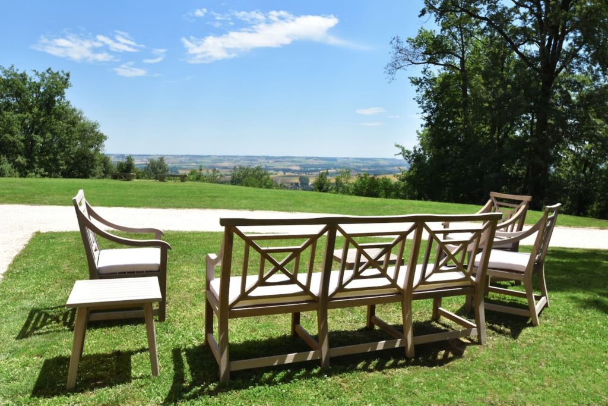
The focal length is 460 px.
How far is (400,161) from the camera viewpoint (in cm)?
4066

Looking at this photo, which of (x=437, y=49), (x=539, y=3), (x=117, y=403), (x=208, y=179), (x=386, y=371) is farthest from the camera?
(x=208, y=179)

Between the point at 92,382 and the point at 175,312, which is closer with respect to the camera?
the point at 92,382

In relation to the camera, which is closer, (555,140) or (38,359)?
(38,359)

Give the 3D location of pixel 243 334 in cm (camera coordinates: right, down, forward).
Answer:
(-58, 127, 448)

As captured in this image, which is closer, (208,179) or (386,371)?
(386,371)

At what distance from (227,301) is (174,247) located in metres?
5.59

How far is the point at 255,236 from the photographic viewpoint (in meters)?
2.77

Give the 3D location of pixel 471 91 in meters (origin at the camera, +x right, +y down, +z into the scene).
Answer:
(10.21, -6.79, 28.19)

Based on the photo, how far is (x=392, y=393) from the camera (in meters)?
3.32

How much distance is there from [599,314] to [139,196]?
16589mm

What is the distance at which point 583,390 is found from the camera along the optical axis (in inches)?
136

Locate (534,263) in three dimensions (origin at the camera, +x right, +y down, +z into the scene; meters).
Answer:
(2.44, 0.64, 4.91)

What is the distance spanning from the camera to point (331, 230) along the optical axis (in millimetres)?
3533

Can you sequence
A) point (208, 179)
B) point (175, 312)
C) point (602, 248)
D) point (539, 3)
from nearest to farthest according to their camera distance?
point (175, 312), point (602, 248), point (539, 3), point (208, 179)

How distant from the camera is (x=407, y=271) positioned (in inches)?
155

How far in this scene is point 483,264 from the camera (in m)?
4.21

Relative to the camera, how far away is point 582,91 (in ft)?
82.8

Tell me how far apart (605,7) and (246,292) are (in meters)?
25.8

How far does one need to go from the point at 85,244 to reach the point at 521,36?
27425 millimetres

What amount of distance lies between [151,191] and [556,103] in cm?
2169

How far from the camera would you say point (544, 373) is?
12.2 feet

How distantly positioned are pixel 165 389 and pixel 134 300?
0.67 meters
